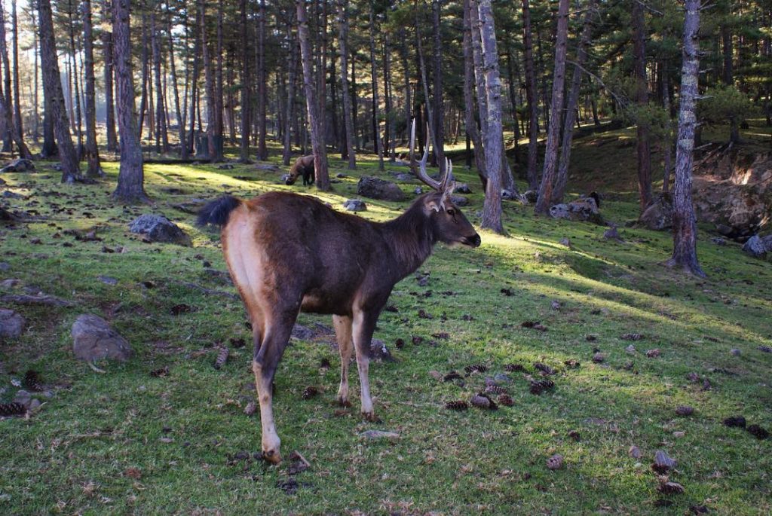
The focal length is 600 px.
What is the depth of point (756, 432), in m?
6.38
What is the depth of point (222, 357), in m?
6.97
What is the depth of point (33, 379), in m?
5.78
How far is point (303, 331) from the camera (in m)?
8.12
